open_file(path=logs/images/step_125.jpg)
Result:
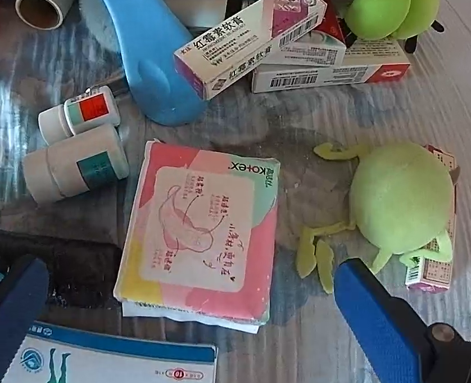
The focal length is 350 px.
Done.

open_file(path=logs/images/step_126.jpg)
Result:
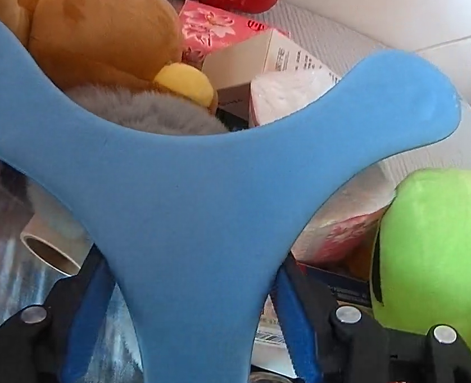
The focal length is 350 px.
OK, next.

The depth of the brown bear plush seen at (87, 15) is six inches.
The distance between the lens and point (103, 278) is four inches.
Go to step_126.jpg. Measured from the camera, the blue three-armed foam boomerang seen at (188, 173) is four inches away.
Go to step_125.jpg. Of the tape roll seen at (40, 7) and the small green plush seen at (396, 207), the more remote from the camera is the tape roll.
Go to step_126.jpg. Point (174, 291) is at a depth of four inches.
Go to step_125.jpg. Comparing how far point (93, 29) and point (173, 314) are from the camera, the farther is point (93, 29).
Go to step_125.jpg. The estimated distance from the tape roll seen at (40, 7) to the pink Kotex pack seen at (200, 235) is ten inches.
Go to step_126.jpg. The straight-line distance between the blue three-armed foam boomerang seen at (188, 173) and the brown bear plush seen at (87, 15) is four inches.
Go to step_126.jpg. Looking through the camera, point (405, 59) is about five inches away.
